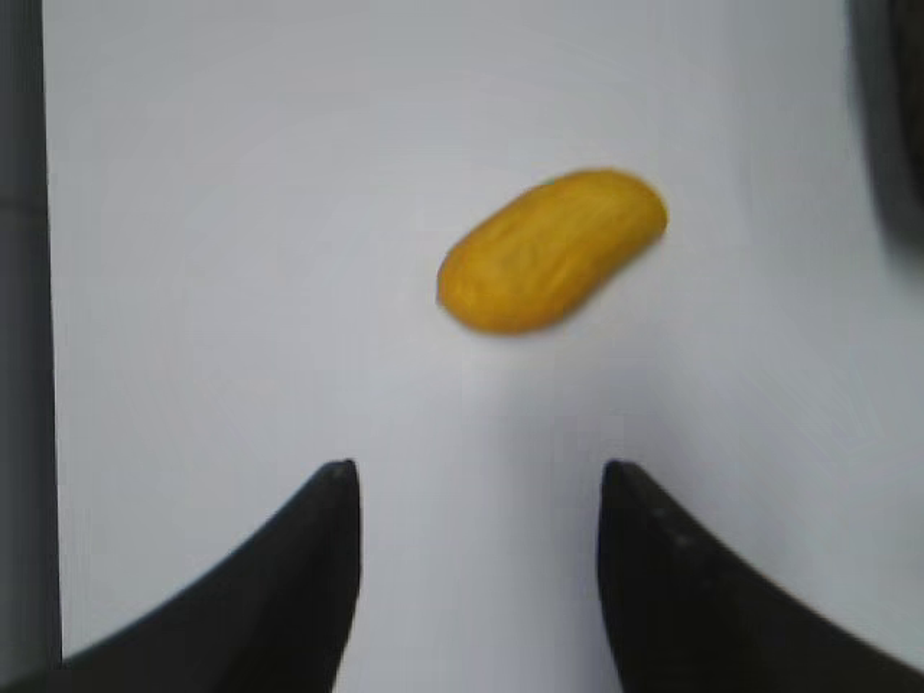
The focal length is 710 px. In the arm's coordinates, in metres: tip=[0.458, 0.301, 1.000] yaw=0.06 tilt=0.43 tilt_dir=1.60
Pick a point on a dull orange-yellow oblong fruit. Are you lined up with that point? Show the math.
Dull orange-yellow oblong fruit: pixel (540, 256)
Going straight down, the gripper lands at: (465, 425)
Gap right in the image ≈ 0.033 m
Gap up in the image ≈ 0.080 m
Image right, in the arm's axes = (cos(yaw), sin(yaw)) = (cos(0.06), sin(0.06)) = (0.998, 0.060)
Image up, in the arm's axes = (-sin(yaw), cos(yaw)) = (-0.060, 0.998)
Move = gap right × image right + gap up × image up = 0.033 × (0.998, 0.060) + 0.080 × (-0.060, 0.998) = (0.028, 0.082) m
New position = tip + move = (0.458, 0.301) + (0.028, 0.082) = (0.486, 0.383) m
Distance to move = √(0.028² + 0.082²) = 0.087 m
Lined up (within 0.02 m)? 0.087 ≥ 0.02, so no
